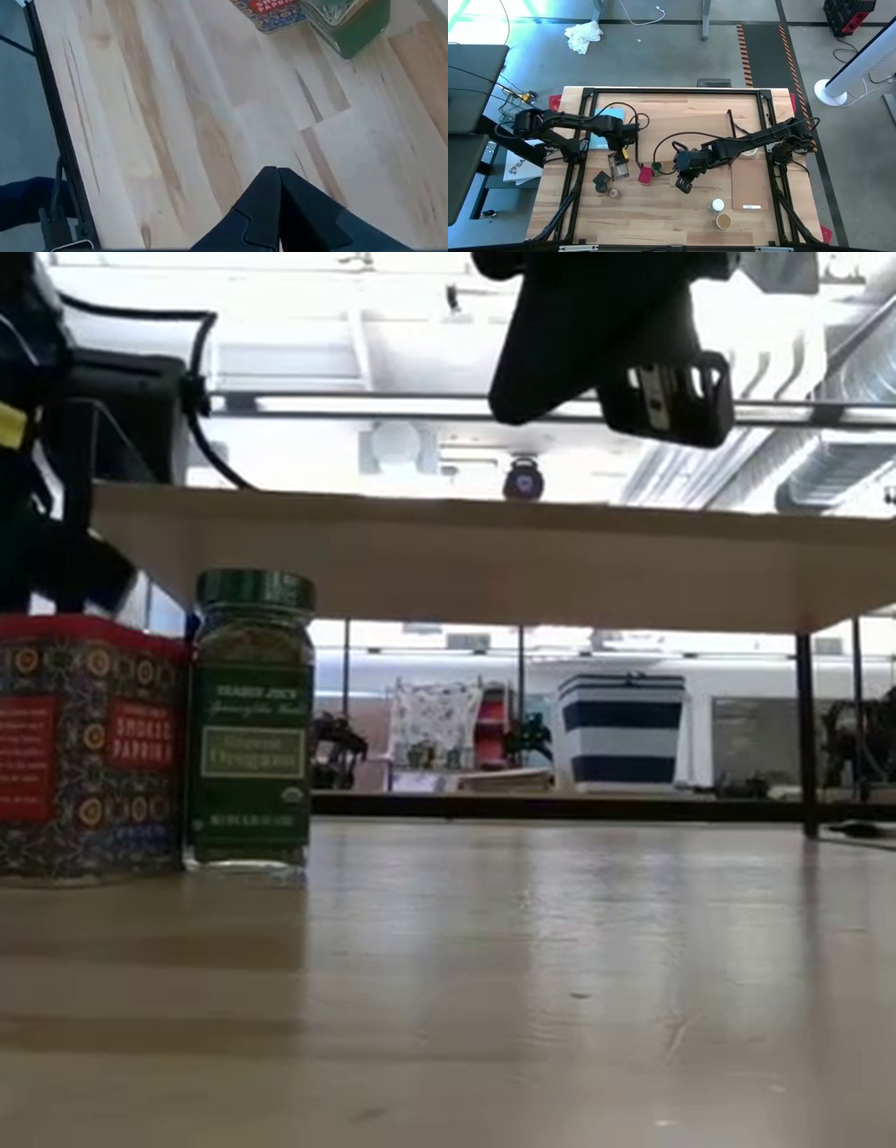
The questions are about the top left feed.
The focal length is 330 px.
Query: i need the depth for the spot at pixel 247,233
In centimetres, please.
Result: The spot at pixel 247,233 sits about 6.2 cm away.
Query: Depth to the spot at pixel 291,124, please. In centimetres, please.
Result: Somewhere near 25.9 cm.
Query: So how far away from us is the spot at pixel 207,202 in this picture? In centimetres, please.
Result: It's 28.7 cm away.
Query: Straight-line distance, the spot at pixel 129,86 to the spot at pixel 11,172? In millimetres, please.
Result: Around 1501 mm.
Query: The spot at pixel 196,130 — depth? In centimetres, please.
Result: That's 29.7 cm.
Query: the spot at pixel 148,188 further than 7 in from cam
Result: yep
